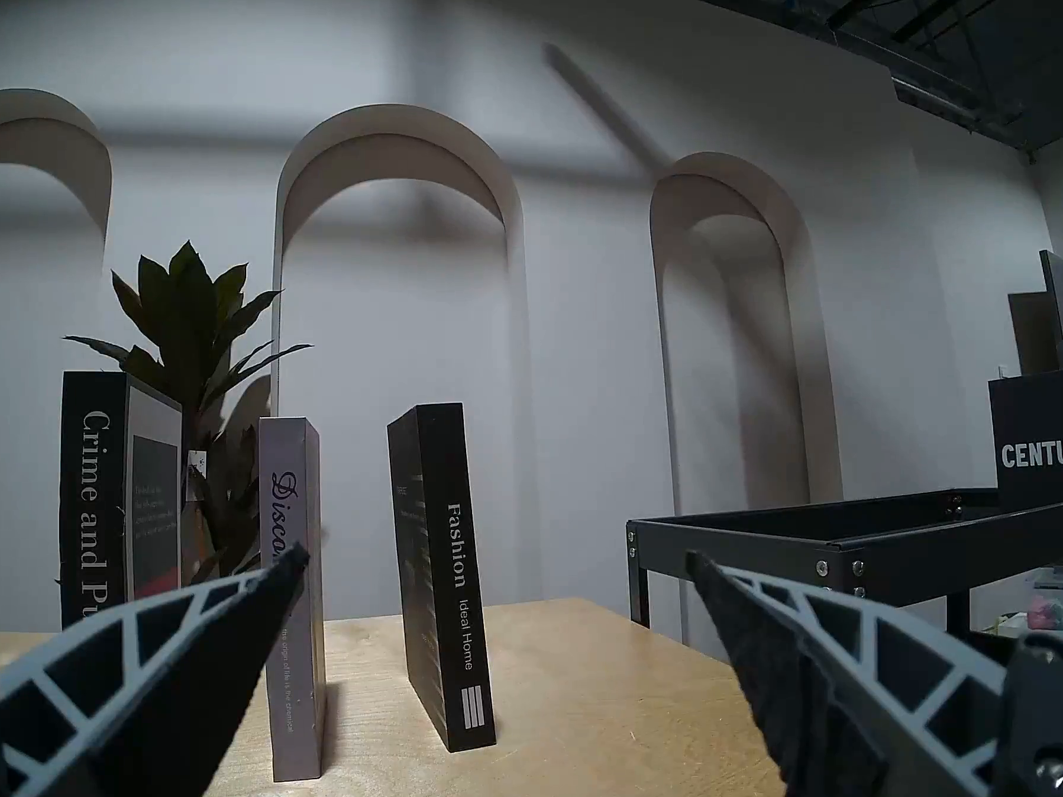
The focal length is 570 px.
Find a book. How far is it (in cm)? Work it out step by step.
Pixel: (287, 437)
Opposite edges: (287, 417), (296, 779)
Apparent size = sqrt((296 - 287)^2 + (779 - 417)^2) = 362 px
Real size: about 23.9 cm
Distance = focal length * real size / apparent size = 570 * 23.9 / 362 = 37.6 cm
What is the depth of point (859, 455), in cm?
220.5
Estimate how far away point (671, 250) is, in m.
2.318
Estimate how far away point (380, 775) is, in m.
0.359
